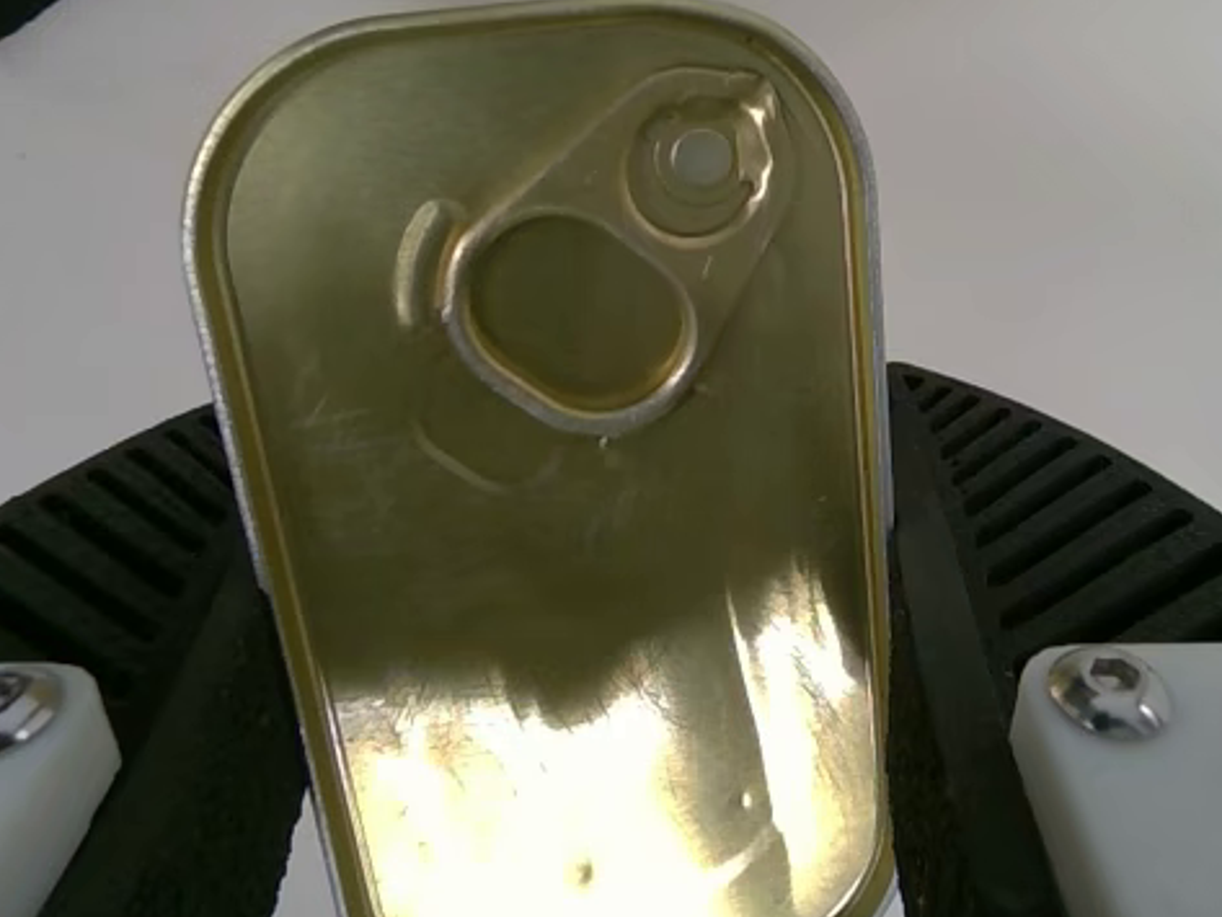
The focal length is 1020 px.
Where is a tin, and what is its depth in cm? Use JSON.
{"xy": [559, 481], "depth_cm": 8.7}
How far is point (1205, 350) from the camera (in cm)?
27.0
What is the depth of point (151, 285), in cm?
22.6
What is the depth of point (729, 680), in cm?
9.1
